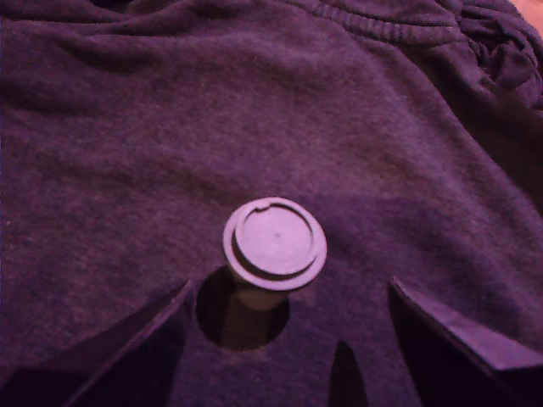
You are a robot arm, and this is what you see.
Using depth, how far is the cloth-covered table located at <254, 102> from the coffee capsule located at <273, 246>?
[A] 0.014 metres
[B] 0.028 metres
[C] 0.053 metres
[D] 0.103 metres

[D] 0.103 metres

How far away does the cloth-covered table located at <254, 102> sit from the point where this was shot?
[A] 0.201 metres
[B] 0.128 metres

[A] 0.201 metres

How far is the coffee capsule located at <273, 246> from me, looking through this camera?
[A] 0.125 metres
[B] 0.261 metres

[A] 0.125 metres

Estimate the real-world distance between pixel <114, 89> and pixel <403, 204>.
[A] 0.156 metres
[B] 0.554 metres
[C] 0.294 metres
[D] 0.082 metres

[A] 0.156 metres

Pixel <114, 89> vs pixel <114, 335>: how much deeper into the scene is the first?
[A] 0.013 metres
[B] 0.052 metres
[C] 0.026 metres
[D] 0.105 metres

[D] 0.105 metres

